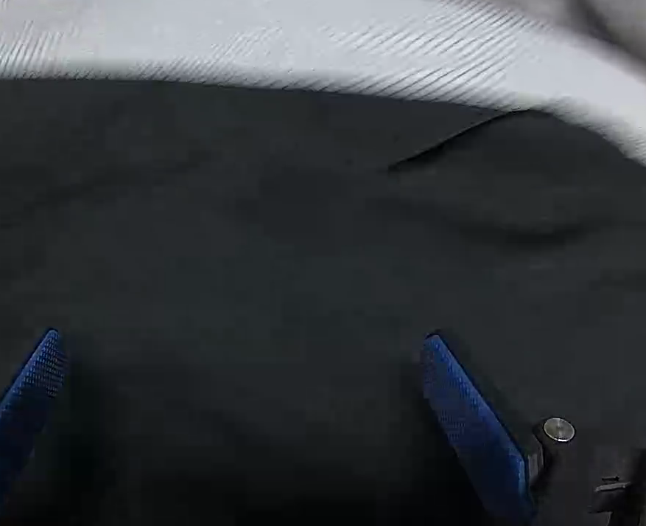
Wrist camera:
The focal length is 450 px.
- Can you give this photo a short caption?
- Gripper over dark fabric
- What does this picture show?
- Two blue textured gripper fingers are held over a dark, slightly wrinkled cloth-like surface, with a pale ribbed material along the top.
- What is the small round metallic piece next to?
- It is next to the gripper finger on the right.
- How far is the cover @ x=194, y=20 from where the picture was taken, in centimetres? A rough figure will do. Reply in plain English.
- Looks like 33 cm.
